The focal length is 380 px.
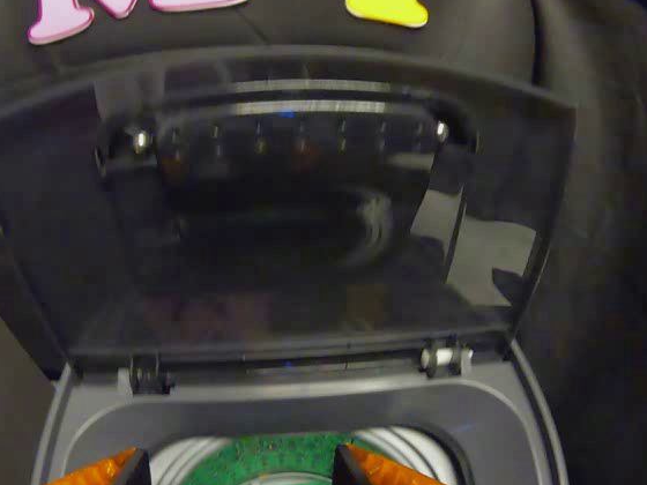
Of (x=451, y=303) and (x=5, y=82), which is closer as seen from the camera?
(x=451, y=303)

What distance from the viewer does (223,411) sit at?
0.233 m

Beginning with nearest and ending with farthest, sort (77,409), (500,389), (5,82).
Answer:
(77,409) < (500,389) < (5,82)

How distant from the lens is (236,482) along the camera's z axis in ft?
0.781

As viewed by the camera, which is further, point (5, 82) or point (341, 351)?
point (5, 82)

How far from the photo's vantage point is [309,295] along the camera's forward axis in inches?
9.24

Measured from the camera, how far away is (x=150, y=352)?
23.3cm

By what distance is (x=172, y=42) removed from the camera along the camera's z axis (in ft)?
1.546

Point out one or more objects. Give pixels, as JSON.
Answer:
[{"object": "lid", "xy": [294, 223]}]

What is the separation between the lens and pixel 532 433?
0.219 meters

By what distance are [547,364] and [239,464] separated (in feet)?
2.244

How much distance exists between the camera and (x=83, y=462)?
0.179 m

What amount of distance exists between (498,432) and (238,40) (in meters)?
0.639

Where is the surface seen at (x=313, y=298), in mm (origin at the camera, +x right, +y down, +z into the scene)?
(-6, 40, 236)

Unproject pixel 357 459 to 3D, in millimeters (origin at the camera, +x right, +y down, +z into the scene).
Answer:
(18, 96, 126)

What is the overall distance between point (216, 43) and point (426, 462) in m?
0.656

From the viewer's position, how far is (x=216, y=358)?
0.242 m

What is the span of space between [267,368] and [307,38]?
1.827 ft
